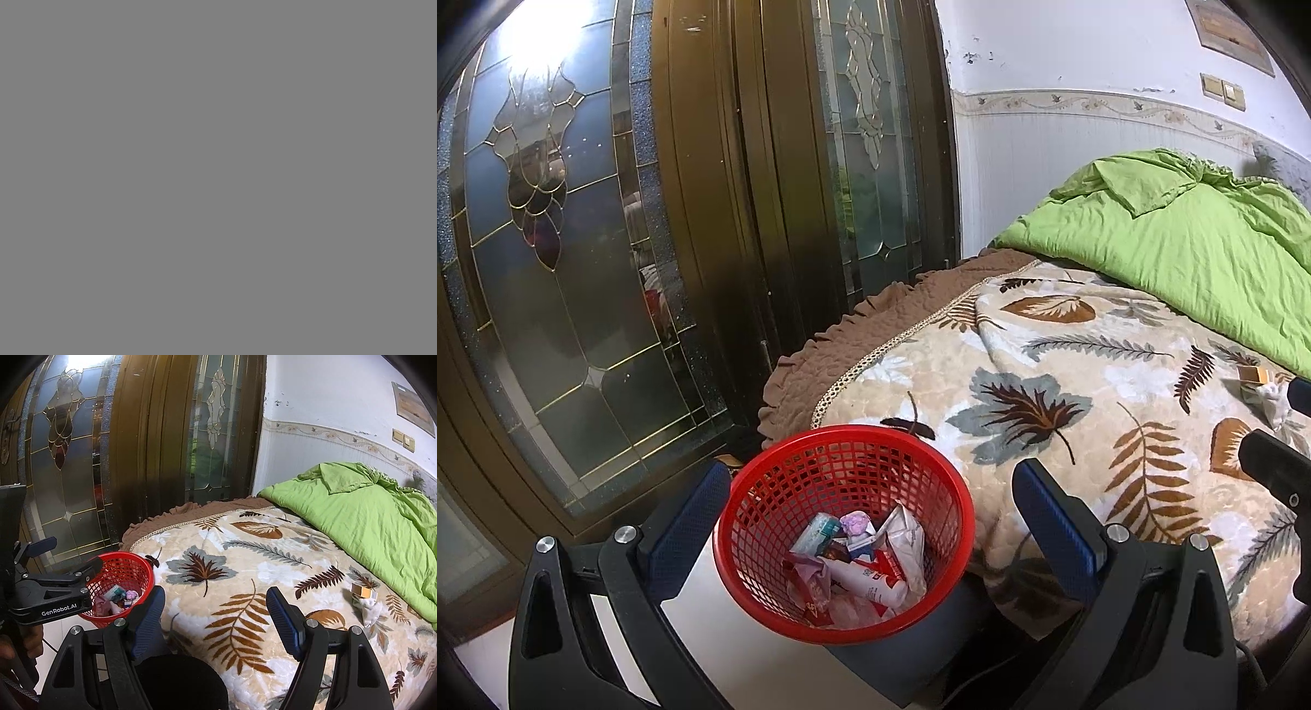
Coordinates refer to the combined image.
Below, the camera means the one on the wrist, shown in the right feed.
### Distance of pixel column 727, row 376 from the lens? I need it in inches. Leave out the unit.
29

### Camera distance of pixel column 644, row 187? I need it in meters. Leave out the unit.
0.47

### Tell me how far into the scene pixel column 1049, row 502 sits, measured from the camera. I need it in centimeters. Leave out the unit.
8

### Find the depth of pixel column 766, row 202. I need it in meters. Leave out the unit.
0.66

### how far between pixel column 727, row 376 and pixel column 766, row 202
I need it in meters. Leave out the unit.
0.41

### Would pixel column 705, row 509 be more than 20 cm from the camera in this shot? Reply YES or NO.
NO

